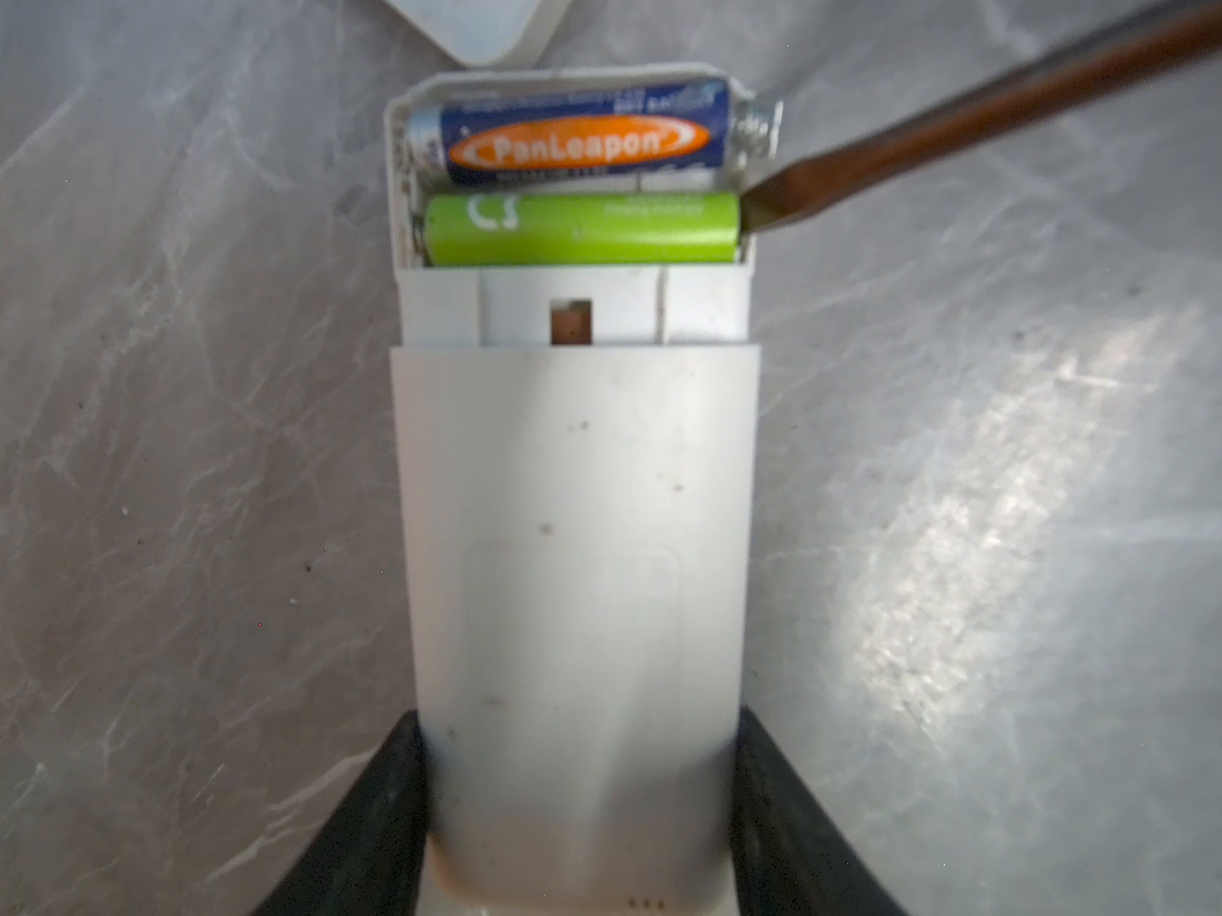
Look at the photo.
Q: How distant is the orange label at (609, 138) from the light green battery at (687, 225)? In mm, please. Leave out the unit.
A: 15
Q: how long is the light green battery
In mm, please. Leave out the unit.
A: 44
